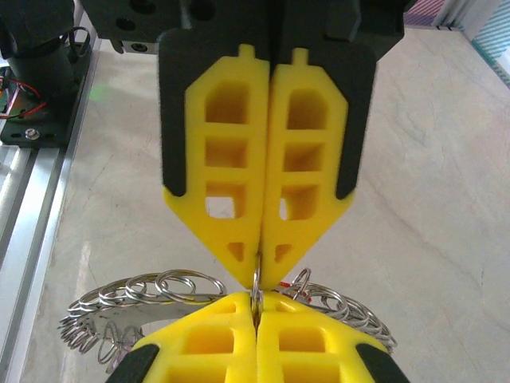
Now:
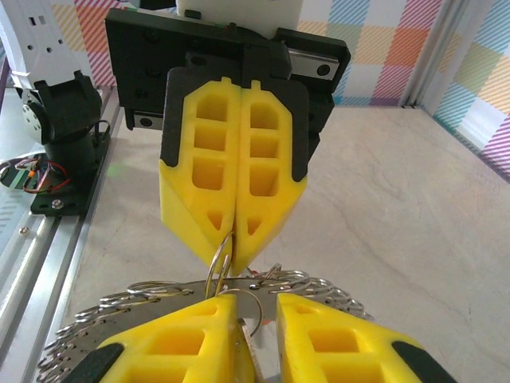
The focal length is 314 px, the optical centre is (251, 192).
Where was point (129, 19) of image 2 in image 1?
moved
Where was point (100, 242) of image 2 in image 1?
[84, 182]
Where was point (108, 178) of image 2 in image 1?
[91, 103]
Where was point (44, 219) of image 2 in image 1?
[18, 150]
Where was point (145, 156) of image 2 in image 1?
[135, 76]
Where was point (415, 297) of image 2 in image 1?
[428, 257]
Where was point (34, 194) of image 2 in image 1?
[4, 120]
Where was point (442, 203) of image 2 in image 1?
[469, 152]
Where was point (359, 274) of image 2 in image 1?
[371, 229]
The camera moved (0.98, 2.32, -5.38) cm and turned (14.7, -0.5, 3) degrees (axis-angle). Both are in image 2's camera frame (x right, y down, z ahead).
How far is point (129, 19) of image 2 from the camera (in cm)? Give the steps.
Same point in image 1: it moved, so can't triangulate
Depth ≈ 11.3 cm
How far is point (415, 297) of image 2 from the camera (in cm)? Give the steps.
Same point in image 1: (428, 257)
Lens distortion: small
Corrected for the turn = (428, 257) rotated by (-14.7, 0.5, -3) degrees = (453, 338)
Parallax in y = 338 - 297 = 41 px
Pixels from centre = 338 - 192 = 146 px
Depth = (focal length · move down - pixels from centre · move ahead) / parallax = (314 · 2.32 - 146 · (-5.38)) / 41 = (728.48 - (-785.48)) / 41 = 1513.96 / 41 = 36.9 cm
